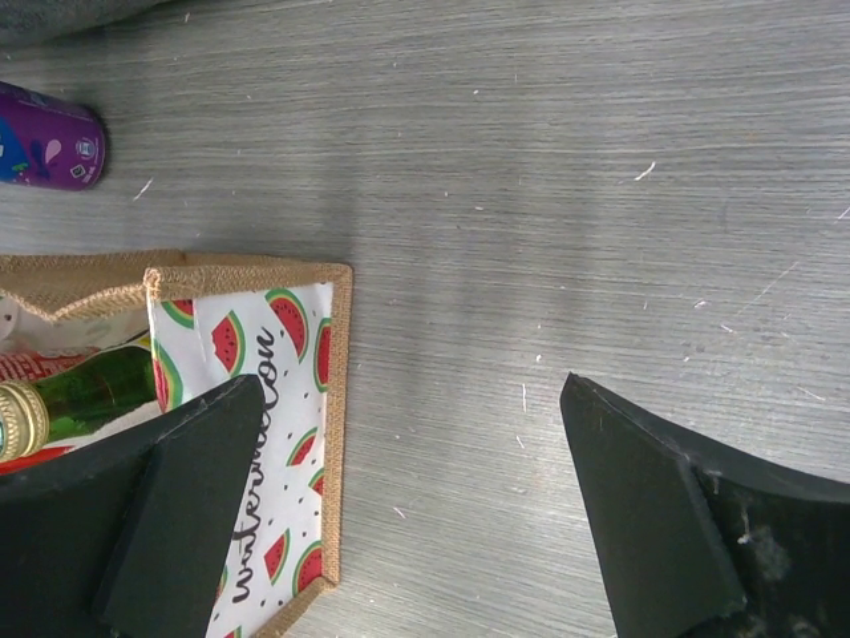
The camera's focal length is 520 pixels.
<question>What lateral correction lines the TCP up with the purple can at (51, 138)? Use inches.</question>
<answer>9.6 to the left</answer>
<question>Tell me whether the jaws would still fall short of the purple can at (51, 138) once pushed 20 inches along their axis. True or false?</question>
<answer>false</answer>
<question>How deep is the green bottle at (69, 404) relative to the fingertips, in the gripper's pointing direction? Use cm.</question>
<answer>2.3</answer>
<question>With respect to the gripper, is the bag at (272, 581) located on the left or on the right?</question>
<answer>left</answer>
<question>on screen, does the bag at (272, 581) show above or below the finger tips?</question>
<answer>below</answer>
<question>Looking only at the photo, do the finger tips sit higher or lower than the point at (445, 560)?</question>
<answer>higher</answer>
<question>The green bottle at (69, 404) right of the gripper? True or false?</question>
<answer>false</answer>
